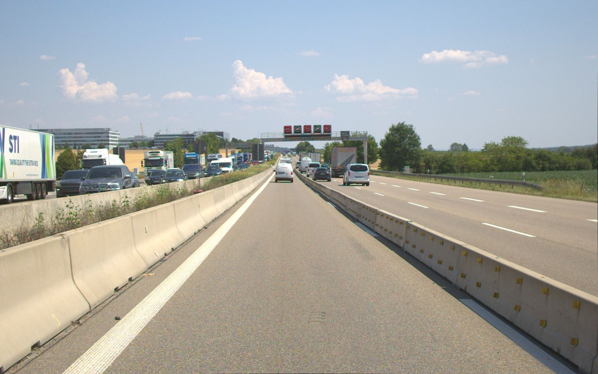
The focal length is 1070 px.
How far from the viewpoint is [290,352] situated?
8.81 meters

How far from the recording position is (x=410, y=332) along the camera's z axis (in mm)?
10046

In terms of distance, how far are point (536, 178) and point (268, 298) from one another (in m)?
58.2

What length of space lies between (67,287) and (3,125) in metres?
45.3

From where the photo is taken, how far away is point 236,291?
13.2 metres

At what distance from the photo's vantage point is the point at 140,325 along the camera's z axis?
1030cm

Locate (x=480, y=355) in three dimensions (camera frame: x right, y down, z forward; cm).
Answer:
(152, 142, 883)

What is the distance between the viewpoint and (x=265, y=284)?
14.1 metres

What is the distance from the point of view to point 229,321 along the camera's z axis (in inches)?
419

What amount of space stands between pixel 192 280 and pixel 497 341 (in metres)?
5.83

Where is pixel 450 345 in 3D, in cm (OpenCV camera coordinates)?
(133, 140, 930)

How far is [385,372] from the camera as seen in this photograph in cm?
806

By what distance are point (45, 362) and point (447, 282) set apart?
7.26 m

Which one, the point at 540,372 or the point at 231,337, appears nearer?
the point at 540,372

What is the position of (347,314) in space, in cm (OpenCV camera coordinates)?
(53, 137, 1115)

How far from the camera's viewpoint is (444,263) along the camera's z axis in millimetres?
15443

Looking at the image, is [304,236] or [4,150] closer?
[304,236]

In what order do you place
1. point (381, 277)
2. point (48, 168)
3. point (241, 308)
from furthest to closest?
point (48, 168) → point (381, 277) → point (241, 308)

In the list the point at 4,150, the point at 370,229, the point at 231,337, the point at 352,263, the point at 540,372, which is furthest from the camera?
the point at 4,150

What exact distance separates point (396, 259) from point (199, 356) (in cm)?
952

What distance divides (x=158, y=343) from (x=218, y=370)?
4.28ft

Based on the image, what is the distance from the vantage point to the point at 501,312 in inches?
445

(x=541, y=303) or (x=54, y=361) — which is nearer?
(x=54, y=361)
